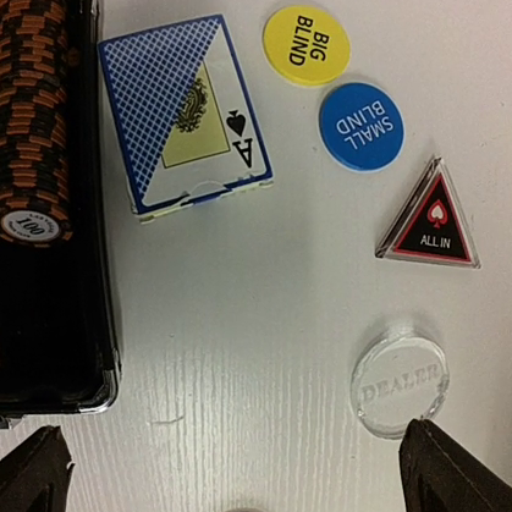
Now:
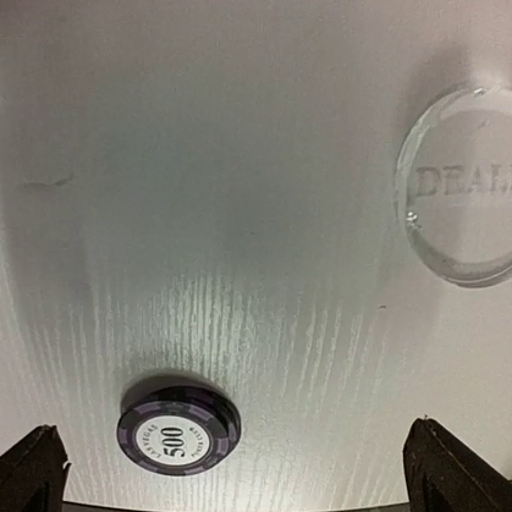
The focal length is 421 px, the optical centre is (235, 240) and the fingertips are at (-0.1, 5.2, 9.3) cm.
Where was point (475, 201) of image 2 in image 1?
[396, 395]
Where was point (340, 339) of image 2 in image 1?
[331, 477]
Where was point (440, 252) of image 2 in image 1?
[379, 425]
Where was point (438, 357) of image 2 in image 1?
[389, 478]
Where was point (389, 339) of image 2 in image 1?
[359, 473]
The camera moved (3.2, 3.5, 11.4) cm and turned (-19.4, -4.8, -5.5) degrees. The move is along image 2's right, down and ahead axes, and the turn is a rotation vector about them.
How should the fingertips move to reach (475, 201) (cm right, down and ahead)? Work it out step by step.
Same point in image 1: (396, 395)
Lens distortion: too large to triangulate
Depth ≈ 11.6 cm
Right of the camera ≈ 7.5 cm
Down from the camera ≈ -1.2 cm
From the fingertips = (right, down, depth) − fingertips = (7.5, -1.2, 11.6) − (-0.1, 5.2, 9.3) = (7.6, -6.4, 2.3) cm
If I closed now, would that point be between the fingertips? no
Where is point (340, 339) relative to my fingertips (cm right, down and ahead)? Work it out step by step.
Same point in image 1: (331, 477)
Lens distortion: too large to triangulate
Depth ≈ 13.3 cm
Right of the camera ≈ 3.4 cm
Down from the camera ≈ 3.3 cm
From the fingertips = (right, down, depth) − fingertips = (3.4, 3.3, 13.3) − (-0.1, 5.2, 9.3) = (3.5, -1.9, 4.0) cm
If I closed now, would that point be between the fingertips? no
